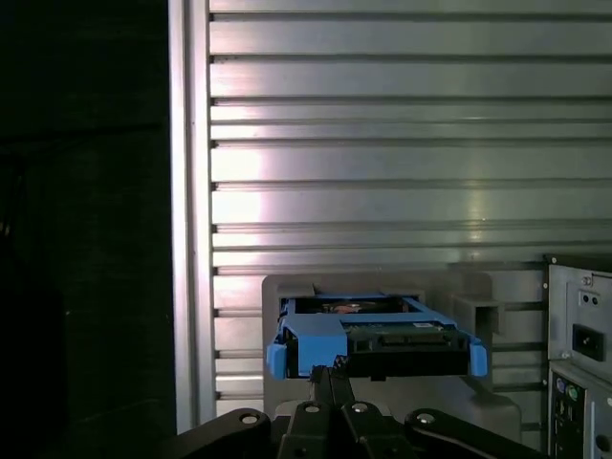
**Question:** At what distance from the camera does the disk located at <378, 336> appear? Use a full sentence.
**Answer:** Measured from the camera, the disk located at <378, 336> is 20.9 cm away.

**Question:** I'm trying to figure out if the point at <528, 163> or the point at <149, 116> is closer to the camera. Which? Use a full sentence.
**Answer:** Depth-wise, of the point at <528, 163> and the point at <149, 116>, the nearer is the point at <528, 163>.

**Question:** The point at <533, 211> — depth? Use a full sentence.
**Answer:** In this image, the depth of the point at <533, 211> is roughly 36.4 cm.

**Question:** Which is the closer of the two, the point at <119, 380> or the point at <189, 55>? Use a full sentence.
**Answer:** Comparing how far the point at <119, 380> and the point at <189, 55> are from the camera, the nearer is the point at <189, 55>.

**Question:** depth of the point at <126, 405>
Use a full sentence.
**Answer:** The point at <126, 405> appears at a camera distance of 117.6 cm.

